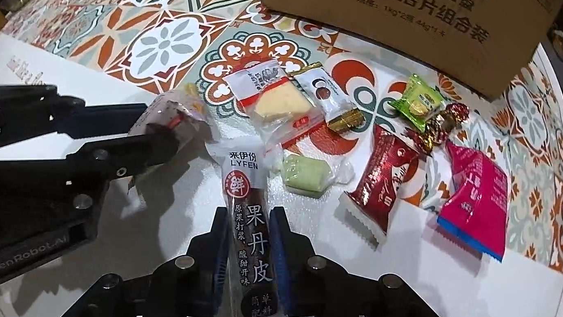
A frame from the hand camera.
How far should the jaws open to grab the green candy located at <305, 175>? Roughly 2.7 cm.
